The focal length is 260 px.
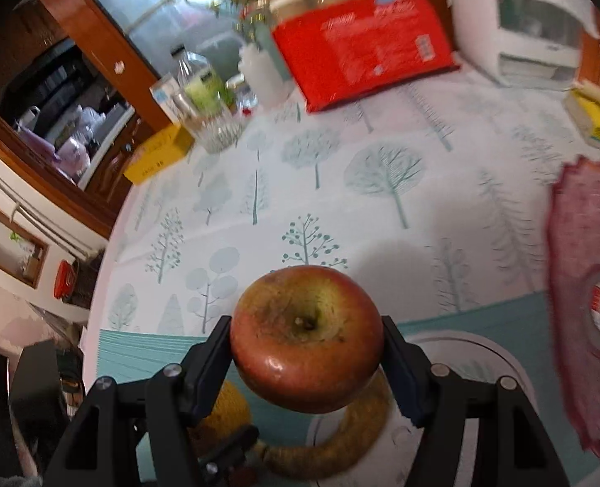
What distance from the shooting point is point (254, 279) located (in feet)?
0.863

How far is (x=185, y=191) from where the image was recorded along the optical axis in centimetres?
39.5

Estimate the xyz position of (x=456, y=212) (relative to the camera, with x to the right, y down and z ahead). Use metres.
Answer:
(0.154, -0.032, 0.214)

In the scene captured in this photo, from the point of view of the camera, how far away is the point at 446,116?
27.2 cm

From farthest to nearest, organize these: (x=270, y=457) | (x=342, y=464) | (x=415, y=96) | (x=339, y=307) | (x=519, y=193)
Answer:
(x=415, y=96) → (x=519, y=193) → (x=270, y=457) → (x=342, y=464) → (x=339, y=307)

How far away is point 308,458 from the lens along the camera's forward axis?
0.138 meters

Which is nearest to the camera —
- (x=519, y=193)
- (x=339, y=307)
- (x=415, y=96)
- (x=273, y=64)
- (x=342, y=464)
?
(x=339, y=307)

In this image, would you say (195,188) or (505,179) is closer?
(505,179)

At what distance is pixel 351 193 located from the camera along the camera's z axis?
268 mm

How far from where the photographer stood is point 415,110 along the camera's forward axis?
0.975 ft

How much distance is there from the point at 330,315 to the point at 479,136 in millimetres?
310

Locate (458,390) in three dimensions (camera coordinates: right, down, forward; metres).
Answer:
(0.051, 0.047, 0.060)

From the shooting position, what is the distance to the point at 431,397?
6.3cm

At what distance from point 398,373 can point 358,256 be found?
158mm

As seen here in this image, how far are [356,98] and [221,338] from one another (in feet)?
1.286

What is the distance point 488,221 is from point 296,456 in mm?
268

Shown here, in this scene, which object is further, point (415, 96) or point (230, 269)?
point (415, 96)

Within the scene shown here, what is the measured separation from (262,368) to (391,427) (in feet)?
0.488

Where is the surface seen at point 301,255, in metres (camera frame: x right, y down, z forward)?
(0.002, 0.012, 0.256)

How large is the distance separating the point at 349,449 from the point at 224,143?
1.486 ft

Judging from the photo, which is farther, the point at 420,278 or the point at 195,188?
the point at 195,188

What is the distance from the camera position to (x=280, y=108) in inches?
16.33

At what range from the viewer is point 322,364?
79mm
